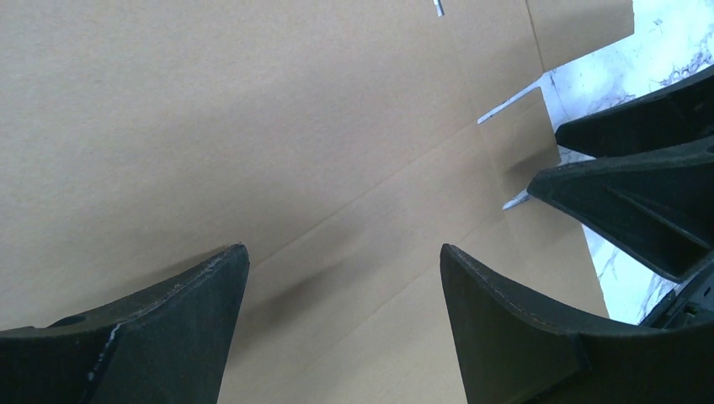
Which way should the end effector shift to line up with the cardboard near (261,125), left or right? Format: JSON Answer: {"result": "left"}
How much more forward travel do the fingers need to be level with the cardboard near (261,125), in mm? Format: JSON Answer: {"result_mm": 45}
